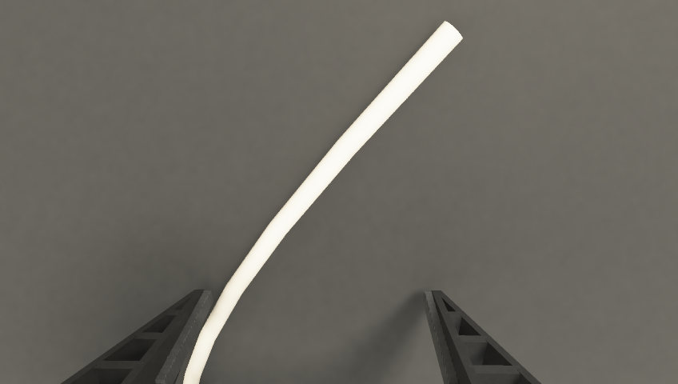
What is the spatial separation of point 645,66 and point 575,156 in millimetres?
22

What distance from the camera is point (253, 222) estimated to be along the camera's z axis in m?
0.092

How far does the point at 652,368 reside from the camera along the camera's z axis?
0.117 meters

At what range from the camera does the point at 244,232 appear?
0.093 m

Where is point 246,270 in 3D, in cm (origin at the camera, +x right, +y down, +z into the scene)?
(-2.4, 2.1, 9.3)

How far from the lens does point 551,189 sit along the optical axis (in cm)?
8.8

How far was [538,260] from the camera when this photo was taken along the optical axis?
0.097 meters

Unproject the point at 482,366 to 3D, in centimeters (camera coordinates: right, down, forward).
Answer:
(2.9, 3.5, 7.0)

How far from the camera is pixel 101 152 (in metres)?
0.084

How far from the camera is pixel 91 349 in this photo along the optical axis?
0.113 m

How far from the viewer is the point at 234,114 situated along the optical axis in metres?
0.080

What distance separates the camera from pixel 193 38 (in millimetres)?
73

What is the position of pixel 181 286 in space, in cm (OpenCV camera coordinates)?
(-4.6, 2.7, 10.1)

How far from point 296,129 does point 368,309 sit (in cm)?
5.8
